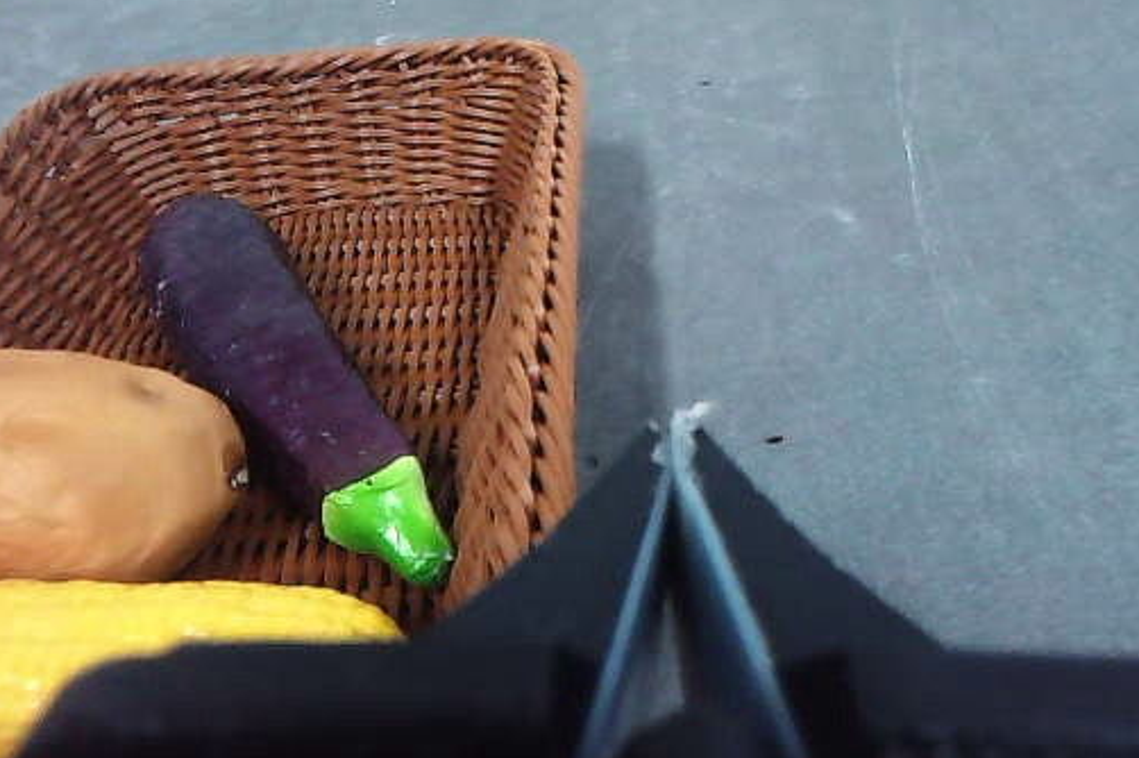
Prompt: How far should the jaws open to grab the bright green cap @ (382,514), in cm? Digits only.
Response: 2.2

